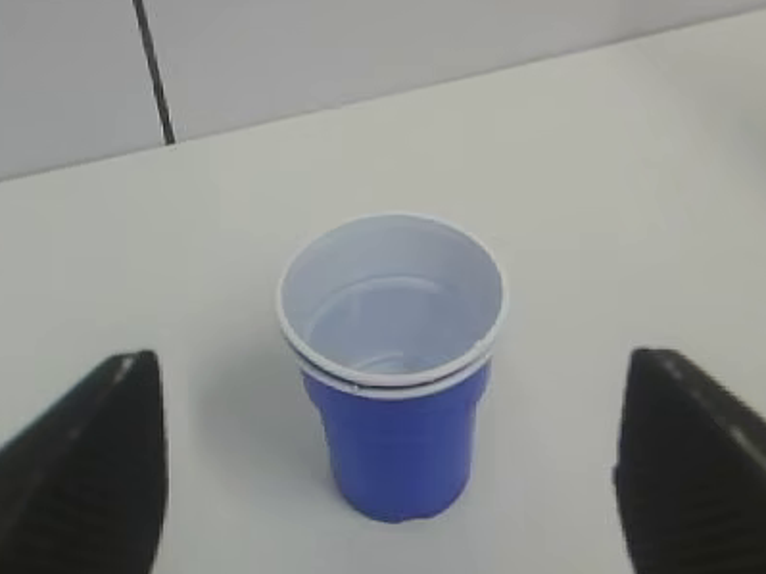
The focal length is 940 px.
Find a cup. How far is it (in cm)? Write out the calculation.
Location: (392, 302)
Edge pixels: (362, 219), (460, 495)
Span in the image = √((460 − 362)² + (495 − 219)²) = 293 px
Actual span ≈ 10.0 cm
Depth = focal length × actual span ÷ span in the image = 940 × 10.0 ÷ 293 = 32.1 cm
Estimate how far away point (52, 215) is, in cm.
46.3
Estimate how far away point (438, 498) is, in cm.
31.6
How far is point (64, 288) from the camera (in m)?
0.422
